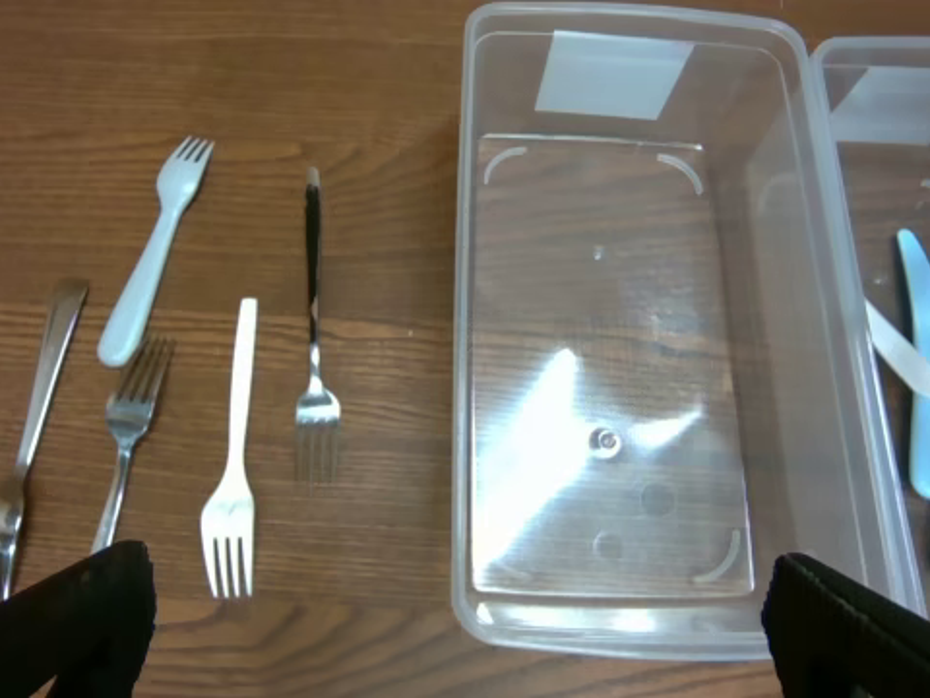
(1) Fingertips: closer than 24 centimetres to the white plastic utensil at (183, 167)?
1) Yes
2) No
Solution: 2)
